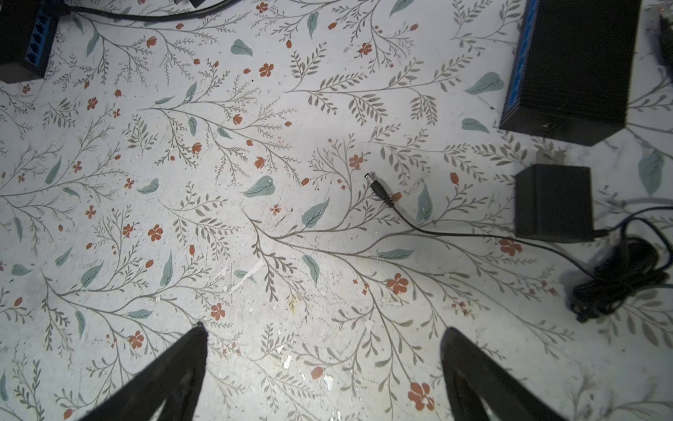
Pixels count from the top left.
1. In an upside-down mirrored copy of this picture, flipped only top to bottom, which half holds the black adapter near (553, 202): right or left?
right
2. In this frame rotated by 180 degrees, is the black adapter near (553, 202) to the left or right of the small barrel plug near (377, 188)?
left
